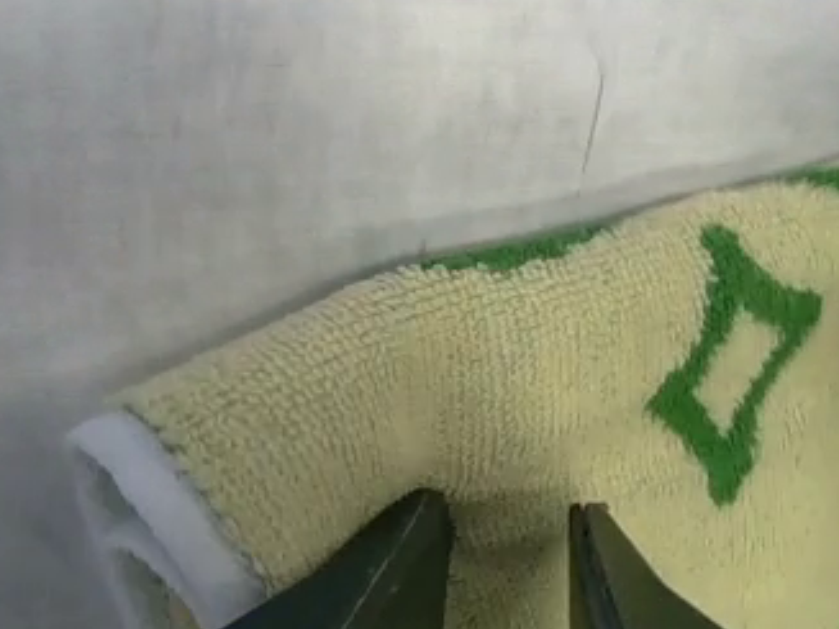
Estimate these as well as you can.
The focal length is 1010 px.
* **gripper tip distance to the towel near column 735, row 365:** 5.3 cm.
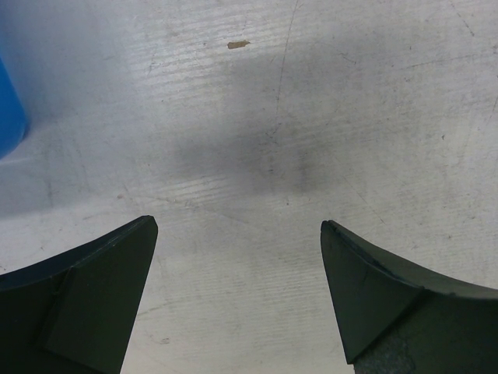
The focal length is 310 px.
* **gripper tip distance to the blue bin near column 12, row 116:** 14.3 cm.
